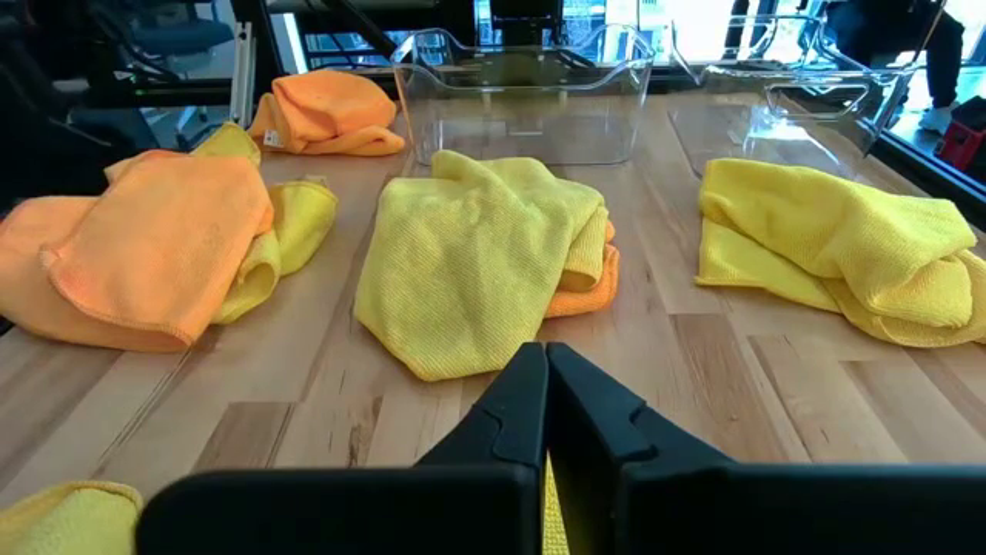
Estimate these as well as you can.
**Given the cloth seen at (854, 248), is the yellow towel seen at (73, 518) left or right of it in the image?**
Left.

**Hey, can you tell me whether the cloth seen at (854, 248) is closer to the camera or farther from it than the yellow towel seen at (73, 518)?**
Farther.

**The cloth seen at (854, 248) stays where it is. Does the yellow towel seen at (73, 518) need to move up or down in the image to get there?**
Up.

